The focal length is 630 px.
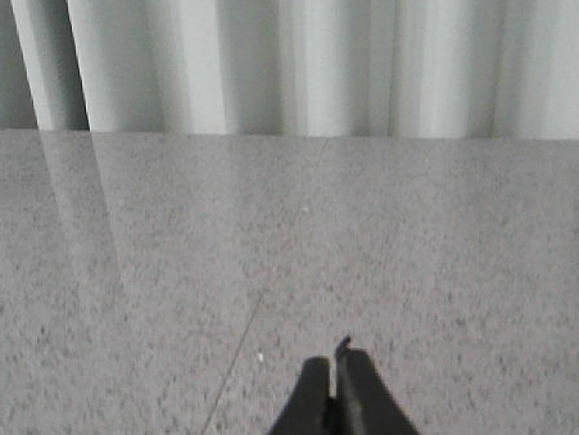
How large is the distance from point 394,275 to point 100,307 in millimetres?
188

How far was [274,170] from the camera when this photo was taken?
2.017 feet

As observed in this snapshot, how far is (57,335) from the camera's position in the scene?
1.226 ft

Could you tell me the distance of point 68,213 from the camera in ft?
1.763

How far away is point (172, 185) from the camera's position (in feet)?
1.922

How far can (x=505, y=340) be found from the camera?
34.7 centimetres

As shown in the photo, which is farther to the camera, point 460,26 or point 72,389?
point 460,26

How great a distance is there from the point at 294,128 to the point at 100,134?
0.222 m

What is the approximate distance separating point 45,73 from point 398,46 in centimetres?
39.6

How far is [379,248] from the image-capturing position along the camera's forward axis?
0.453m

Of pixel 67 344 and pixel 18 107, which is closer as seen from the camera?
pixel 67 344

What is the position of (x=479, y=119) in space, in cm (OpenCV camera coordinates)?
(21.0, -10.8, 69.0)

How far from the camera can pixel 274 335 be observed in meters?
0.362

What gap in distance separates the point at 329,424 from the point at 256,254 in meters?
0.366

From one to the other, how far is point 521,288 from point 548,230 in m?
0.095

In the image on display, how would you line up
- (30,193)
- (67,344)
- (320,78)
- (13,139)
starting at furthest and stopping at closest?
(13,139), (320,78), (30,193), (67,344)

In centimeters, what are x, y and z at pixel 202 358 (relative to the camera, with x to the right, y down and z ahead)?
(-4.7, 7.7, 34.6)

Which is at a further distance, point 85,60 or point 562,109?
point 85,60

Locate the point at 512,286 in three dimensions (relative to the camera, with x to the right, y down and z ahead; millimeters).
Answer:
(143, 44, 397)

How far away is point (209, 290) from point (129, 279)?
0.058m

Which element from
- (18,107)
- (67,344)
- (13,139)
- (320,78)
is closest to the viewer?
(67,344)

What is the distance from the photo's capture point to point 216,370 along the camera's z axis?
0.336m

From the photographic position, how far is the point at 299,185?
22.55 inches
